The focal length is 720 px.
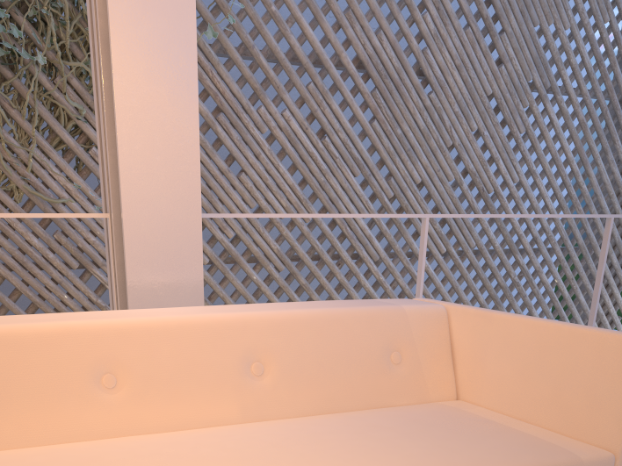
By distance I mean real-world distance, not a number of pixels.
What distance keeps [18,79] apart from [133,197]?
1.63 m

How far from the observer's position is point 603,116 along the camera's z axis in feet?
14.8

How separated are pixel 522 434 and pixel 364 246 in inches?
106

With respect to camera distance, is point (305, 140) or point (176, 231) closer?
point (176, 231)

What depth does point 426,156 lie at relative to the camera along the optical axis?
12.6ft

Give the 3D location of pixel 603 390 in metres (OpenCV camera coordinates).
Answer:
(0.38, 0.20, 0.96)

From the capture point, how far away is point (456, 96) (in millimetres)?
3903

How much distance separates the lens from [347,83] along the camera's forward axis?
500cm

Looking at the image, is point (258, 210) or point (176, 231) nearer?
point (176, 231)

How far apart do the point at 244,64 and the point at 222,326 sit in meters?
2.33

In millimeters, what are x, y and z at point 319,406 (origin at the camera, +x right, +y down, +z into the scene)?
(16, 250, 1102)

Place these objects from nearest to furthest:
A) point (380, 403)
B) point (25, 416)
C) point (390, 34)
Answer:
point (25, 416)
point (380, 403)
point (390, 34)

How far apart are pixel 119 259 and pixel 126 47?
34 cm

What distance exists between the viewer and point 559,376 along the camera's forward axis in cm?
103

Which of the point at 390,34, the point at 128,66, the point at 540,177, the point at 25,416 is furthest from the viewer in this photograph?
the point at 540,177

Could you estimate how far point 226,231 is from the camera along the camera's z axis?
10.7 ft

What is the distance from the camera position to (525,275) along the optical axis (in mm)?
4269

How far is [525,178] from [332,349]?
3261 millimetres

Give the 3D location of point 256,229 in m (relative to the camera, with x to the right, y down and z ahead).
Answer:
(-0.24, -0.01, 3.34)

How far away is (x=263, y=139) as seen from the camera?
3.33m

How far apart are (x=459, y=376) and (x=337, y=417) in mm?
273

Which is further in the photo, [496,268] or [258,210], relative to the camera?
[496,268]

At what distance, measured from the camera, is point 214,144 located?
3.28 metres
